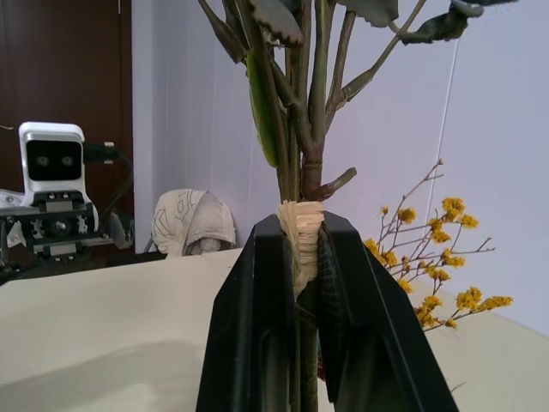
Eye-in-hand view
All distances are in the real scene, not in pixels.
Say how far the point at (446, 130) is from the point at (296, 197). Reply in plain English. 28.0 inches or so.
Let me know the depth of the point at (279, 24). Reply in plain English. Around 3.2 inches.
Guess how far the point at (64, 209) is from the lens. Reply in plain English. I'd say 11.4 inches.
Estimate depth: the point at (267, 139). Reply in plain English. 4.1 inches from the camera.
Out of the point at (446, 130) and the point at (317, 167), which is closer in? Reply in plain English. Going with the point at (317, 167).
Quick one: depth of the point at (296, 197)? Reply in plain English. Somewhere near 3.7 inches.
Estimate how far from the lens the point at (402, 301) is. Reply in plain English. The point at (402, 301) sits about 2.5 inches away.
